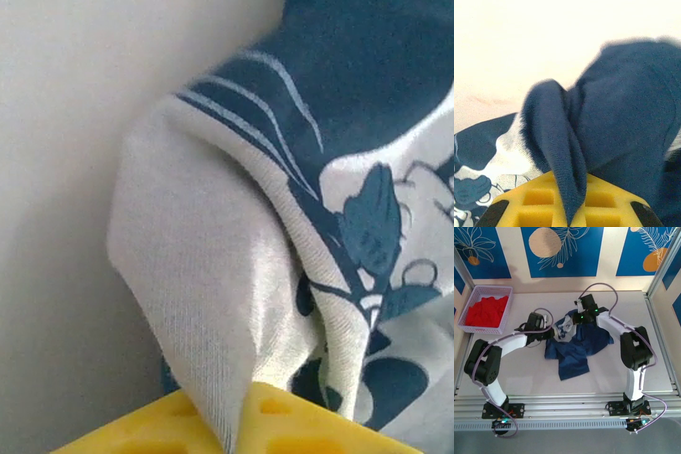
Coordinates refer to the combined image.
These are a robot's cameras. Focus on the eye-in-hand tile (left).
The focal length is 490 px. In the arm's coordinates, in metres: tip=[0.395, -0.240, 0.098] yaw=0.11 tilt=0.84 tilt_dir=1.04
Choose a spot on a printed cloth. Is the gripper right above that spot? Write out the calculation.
Printed cloth: pixel (211, 340)
Where the gripper would land: (100, 375)
Gap right in the picture ~ -0.012 m, after correcting for the viewing angle (in raw pixels, the point is right of the landing spot)
Gap up in the picture ~ 0.014 m
Picture right, in the arm's axes = (cos(yaw), sin(yaw)) = (cos(0.11), sin(0.11)) = (0.994, 0.110)
Picture up, in the arm's axes = (-sin(yaw), cos(yaw)) = (-0.110, 0.994)
Move = gap right * picture right + gap up * picture up = -0.012 * (0.994, 0.110) + 0.014 * (-0.110, 0.994) = (-0.013, 0.013) m
Goal = tip + move = (0.395, -0.240) + (-0.013, 0.013) = (0.382, -0.227) m
Length of the move = sqrt((-0.013)**2 + 0.013**2) = 0.018 m
Lined up (within 0.02 m)? 0.018 < 0.02, so yes
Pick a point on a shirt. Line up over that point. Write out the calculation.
Shirt: pixel (198, 228)
Where the gripper would land: (100, 375)
Gap right in the picture ~ -0.011 m, after correcting for the viewing angle (in raw pixels, the point is right of the landing spot)
Gap up in the picture ~ 0.033 m
Picture right, in the arm's axes = (cos(yaw), sin(yaw)) = (cos(0.11), sin(0.11)) = (0.994, 0.110)
Picture up, in the arm's axes = (-sin(yaw), cos(yaw)) = (-0.110, 0.994)
Move = gap right * picture right + gap up * picture up = -0.011 * (0.994, 0.110) + 0.033 * (-0.110, 0.994) = (-0.015, 0.032) m
Goal = tip + move = (0.395, -0.240) + (-0.015, 0.032) = (0.380, -0.208) m
Length of the move = sqrt((-0.015)**2 + 0.032**2) = 0.035 m
Lined up already (within 0.02 m)? 0.035 >= 0.02, so no
